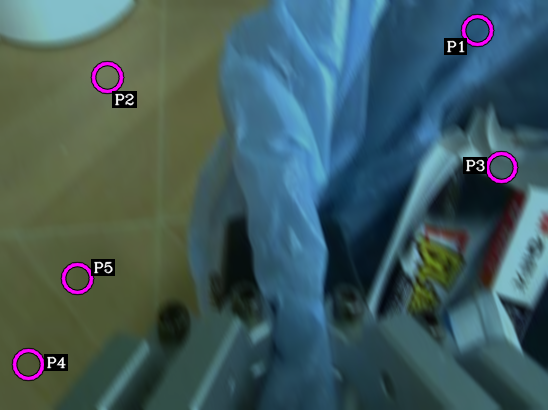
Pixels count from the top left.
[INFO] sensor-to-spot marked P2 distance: 0.639 m
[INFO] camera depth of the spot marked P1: 0.165 m
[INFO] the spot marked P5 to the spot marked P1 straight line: 0.478 m
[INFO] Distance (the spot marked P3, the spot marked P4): 0.485 m
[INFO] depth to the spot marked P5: 0.464 m
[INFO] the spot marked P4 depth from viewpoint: 0.410 m
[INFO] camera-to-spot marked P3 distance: 0.176 m
